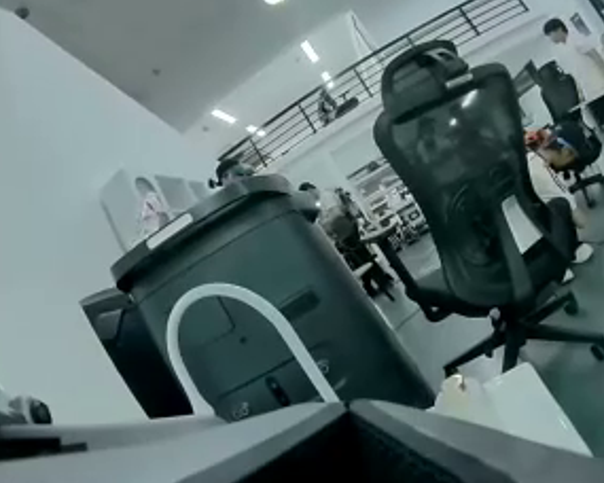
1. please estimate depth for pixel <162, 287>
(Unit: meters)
approx. 0.792 m
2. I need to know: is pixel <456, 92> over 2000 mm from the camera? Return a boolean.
false
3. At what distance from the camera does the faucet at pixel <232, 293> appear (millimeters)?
approx. 394 mm
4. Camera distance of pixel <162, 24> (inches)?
approx. 189.6 in
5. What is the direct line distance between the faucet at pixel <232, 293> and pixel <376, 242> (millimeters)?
approx. 766 mm
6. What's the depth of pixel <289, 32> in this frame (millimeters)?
approx. 5518 mm
